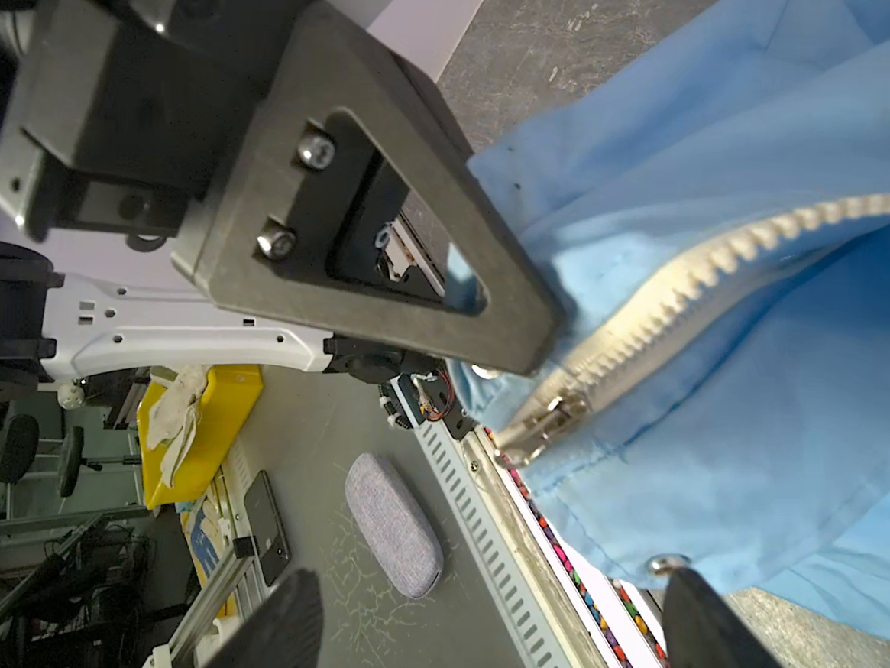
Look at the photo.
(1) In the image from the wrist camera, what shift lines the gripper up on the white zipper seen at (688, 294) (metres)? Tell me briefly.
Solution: That's 0.036 metres right and 0.048 metres up.
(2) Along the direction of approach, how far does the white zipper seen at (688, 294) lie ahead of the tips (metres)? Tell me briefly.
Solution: It's 0.019 metres.
